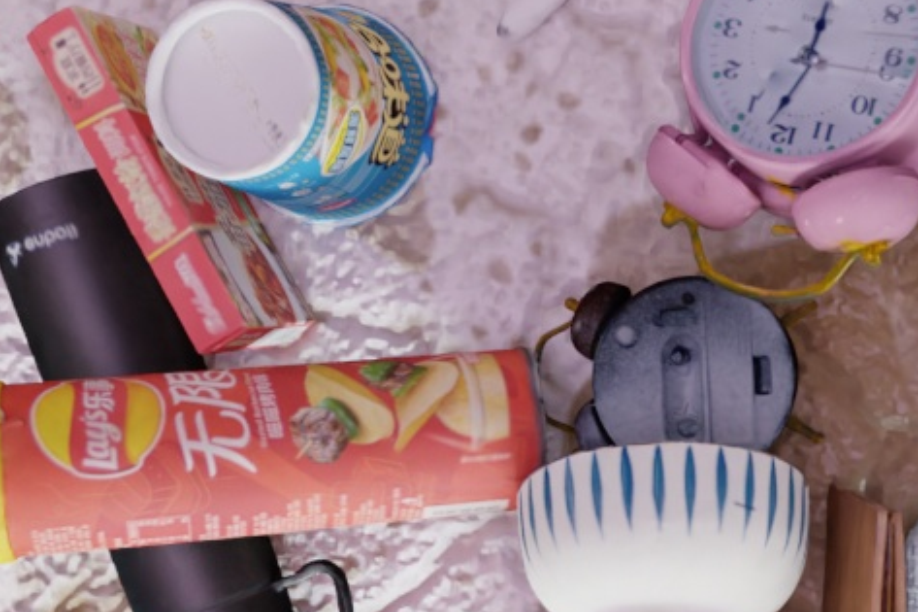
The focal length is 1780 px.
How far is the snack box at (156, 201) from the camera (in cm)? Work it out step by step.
Edges: (73, 5), (262, 346)
Real size ≈ 16.5 cm
Apparent size = √((262 − 73)² + (346 − 5)²) = 390 px
Distance from the camera = focal length × real size ÷ apparent size = 1780 × 16.5 ÷ 390 = 75.3 cm
